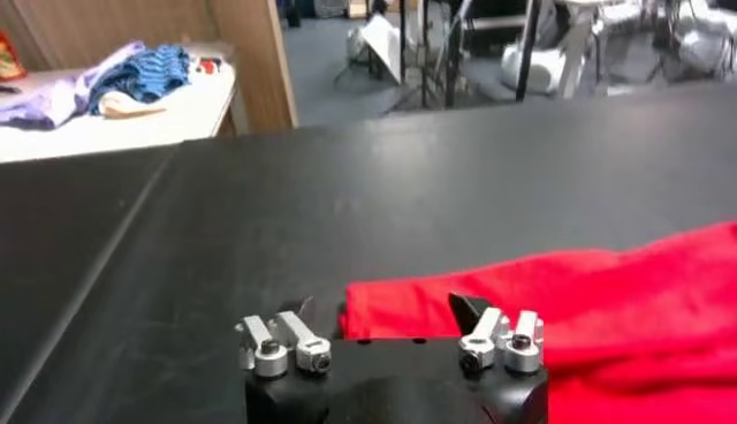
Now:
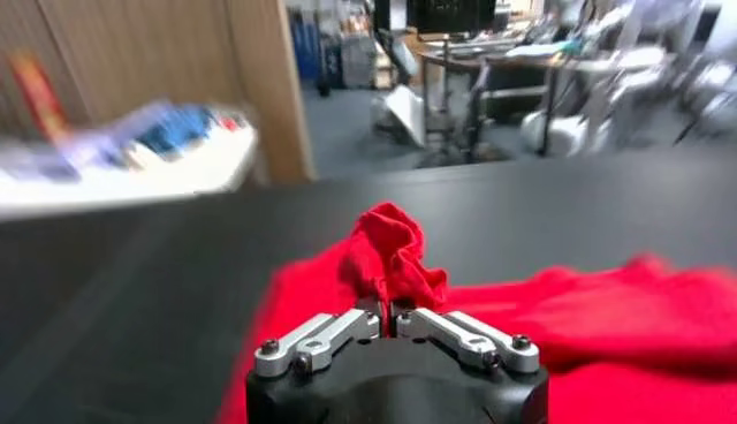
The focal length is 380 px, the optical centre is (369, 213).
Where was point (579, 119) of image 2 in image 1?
[558, 52]
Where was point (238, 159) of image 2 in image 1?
[221, 105]
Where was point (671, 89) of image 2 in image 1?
[651, 22]
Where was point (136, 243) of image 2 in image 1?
[137, 198]
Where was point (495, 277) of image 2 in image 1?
[484, 222]
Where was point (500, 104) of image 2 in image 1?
[480, 36]
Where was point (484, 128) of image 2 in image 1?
[462, 62]
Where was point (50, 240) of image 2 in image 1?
[46, 197]
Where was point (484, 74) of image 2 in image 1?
[465, 4]
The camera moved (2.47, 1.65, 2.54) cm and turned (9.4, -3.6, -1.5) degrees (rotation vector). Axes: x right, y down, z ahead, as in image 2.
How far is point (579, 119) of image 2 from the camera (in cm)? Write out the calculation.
In image 1: (558, 52)
Lens distortion: small
With the camera's turn undone = (558, 52) rotated by (-9.4, 3.6, 1.5) degrees = (581, 122)
Disparity in y = 122 - 119 = 3 px, too small to triangulate
Depth by eye ≈ 269.8 cm
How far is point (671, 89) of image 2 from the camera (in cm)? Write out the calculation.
In image 1: (651, 22)
Lens distortion: small
With the camera's turn undone = (651, 22) rotated by (-9.4, 3.6, 1.5) degrees = (674, 95)
Disparity in y = 95 - 89 = 6 px, too small to triangulate
Depth by eye ≈ 141.6 cm
